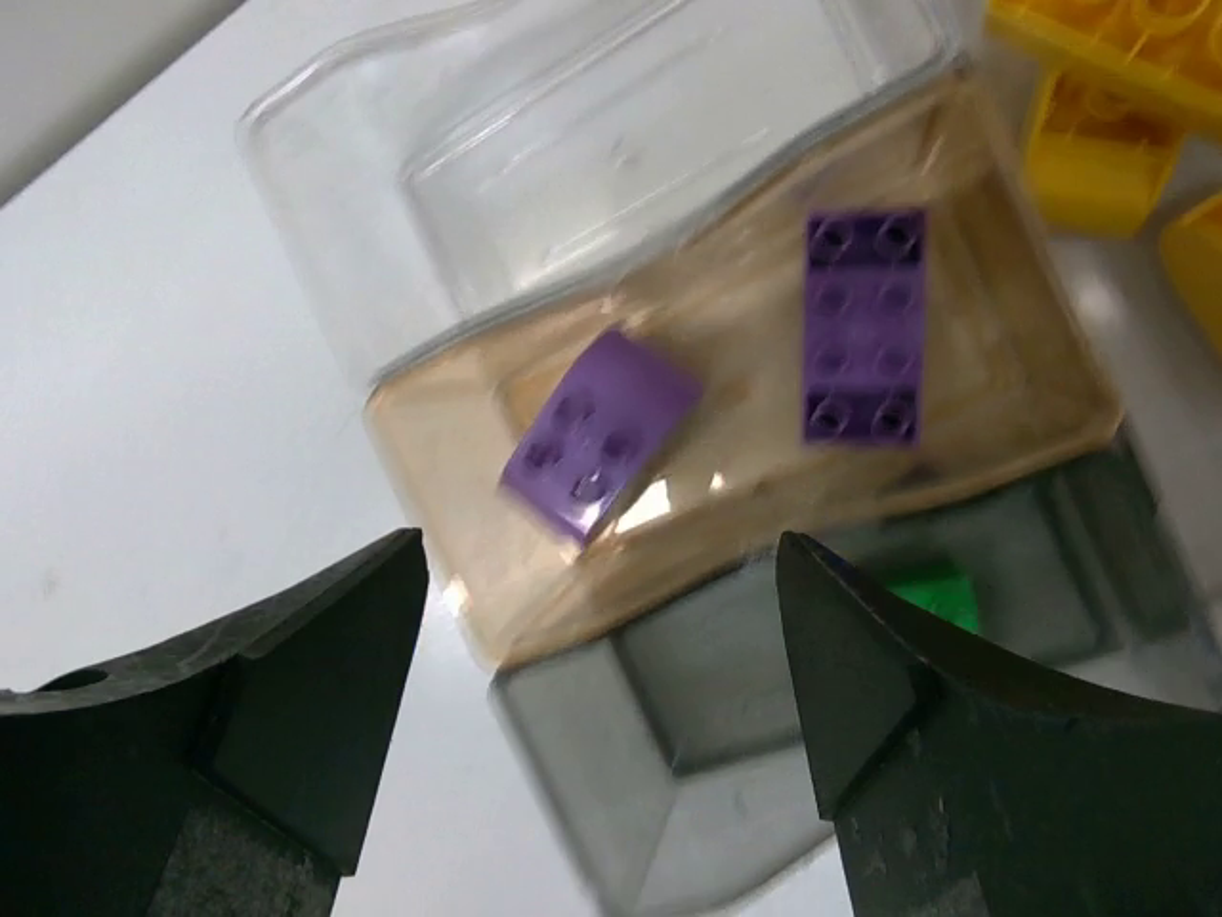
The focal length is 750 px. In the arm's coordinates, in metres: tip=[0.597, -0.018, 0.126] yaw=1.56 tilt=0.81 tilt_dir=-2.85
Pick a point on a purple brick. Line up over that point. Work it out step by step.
Purple brick: pixel (617, 405)
Spot straight below the gripper: (703, 481)
Gap right in the image ≈ -0.015 m
Gap up in the image ≈ 0.026 m
Image right, in the arm's axes = (cos(yaw), sin(yaw)) = (cos(1.56), sin(1.56)) = (0.011, 1.000)
Image up, in the arm's axes = (-sin(yaw), cos(yaw)) = (-1.000, 0.011)
Move = gap right × image right + gap up × image up = -0.015 × (0.011, 1.000) + 0.026 × (-1.000, 0.011) = (-0.026, -0.015) m
New position = tip + move = (0.597, -0.018) + (-0.026, -0.015) = (0.571, -0.033) m
Length of the move = √((-0.026)² + (-0.015)²) = 0.030 m
Lined up already (within 0.02 m)? 0.030 ≥ 0.02, so no
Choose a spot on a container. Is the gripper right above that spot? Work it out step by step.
Container: pixel (503, 182)
Spot straight below the gripper: (703, 481)
Gap right in the image ≈ -0.067 m
Gap up in the image ≈ 0.097 m
Image right, in the arm's axes = (cos(yaw), sin(yaw)) = (cos(1.56), sin(1.56)) = (0.011, 1.000)
Image up, in the arm's axes = (-sin(yaw), cos(yaw)) = (-1.000, 0.011)
Move = gap right × image right + gap up × image up = -0.067 × (0.011, 1.000) + 0.097 × (-1.000, 0.011) = (-0.098, -0.066) m
New position = tip + move = (0.597, -0.018) + (-0.098, -0.066) = (0.499, -0.084) m
Length of the move = √((-0.098)² + (-0.066)²) = 0.118 m
Lined up (within 0.02 m)? 0.118 ≥ 0.02, so no
